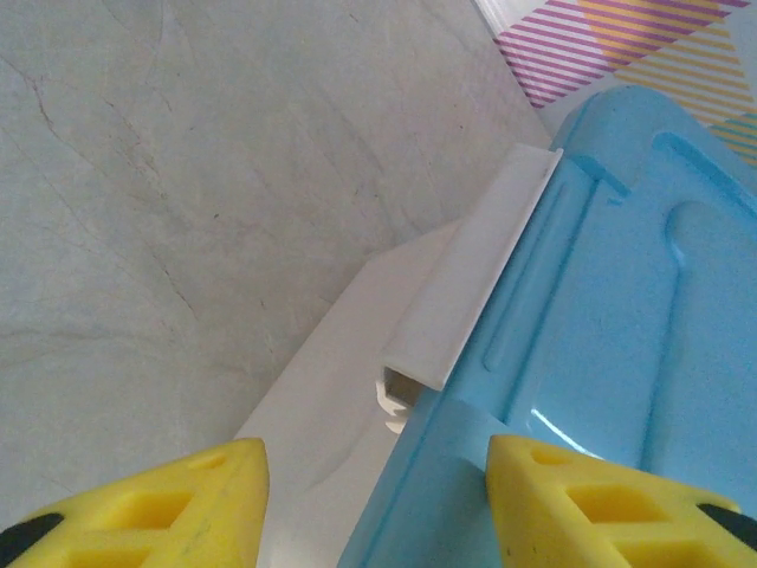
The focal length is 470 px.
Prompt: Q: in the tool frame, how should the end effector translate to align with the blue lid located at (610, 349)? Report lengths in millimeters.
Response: 66 mm right and 0 mm up.

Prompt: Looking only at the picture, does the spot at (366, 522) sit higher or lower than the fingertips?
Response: The spot at (366, 522) is lower in the picture.

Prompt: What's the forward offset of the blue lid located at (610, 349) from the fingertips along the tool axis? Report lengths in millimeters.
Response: 39 mm in the pointing direction.

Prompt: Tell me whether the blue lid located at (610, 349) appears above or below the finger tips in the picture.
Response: The blue lid located at (610, 349) appears above the finger tips in the picture.

